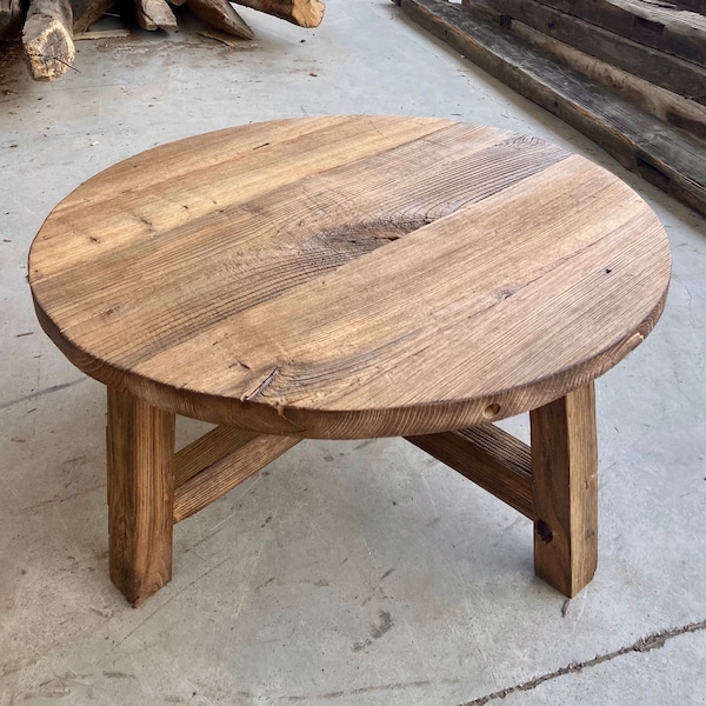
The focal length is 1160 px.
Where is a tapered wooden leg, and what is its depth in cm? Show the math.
Location: (140, 494)
Opposite edges: (138, 400), (140, 603)
Apparent span = √((140 - 138)² + (603 - 400)²) = 203 px
True span ≈ 26.0 cm
Depth = focal length · true span / apparent span = 1160 · 26.0 / 203 = 148.6 cm
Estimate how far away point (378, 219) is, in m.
1.496
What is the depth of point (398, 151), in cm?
169.8
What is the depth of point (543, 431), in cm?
149.6
